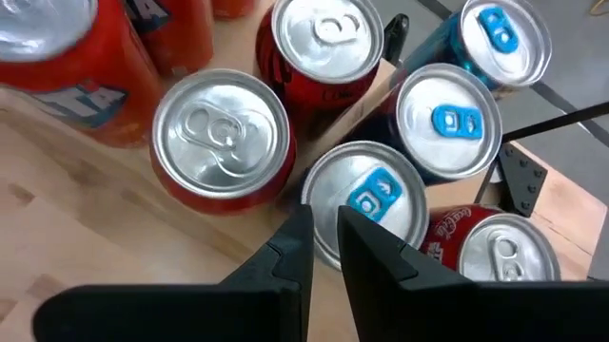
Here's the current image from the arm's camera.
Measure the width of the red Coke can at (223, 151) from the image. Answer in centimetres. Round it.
6 cm.
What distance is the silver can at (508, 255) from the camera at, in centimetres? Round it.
14 cm.
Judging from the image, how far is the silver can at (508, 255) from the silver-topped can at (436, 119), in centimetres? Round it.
7 cm.
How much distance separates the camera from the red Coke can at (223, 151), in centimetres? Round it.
12 cm.
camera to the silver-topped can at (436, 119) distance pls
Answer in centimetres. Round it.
13 cm.
